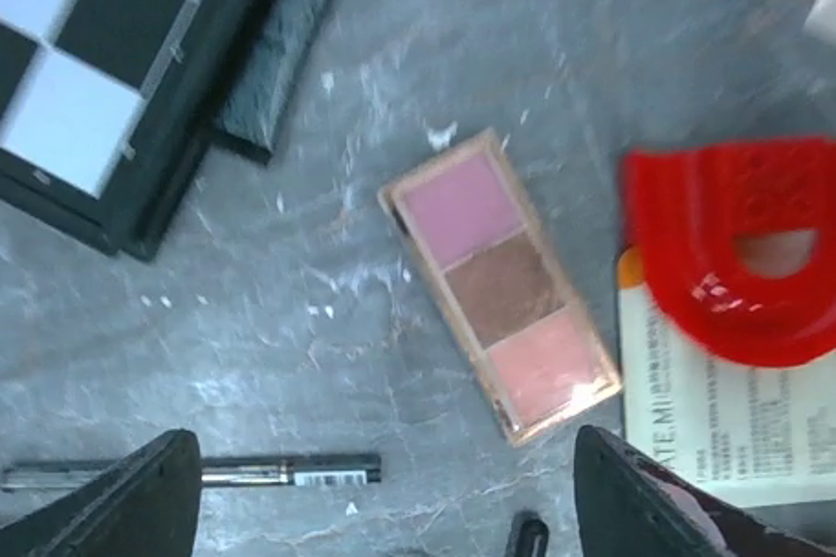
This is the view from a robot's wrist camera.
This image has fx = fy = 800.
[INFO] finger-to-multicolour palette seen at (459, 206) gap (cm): 15.5
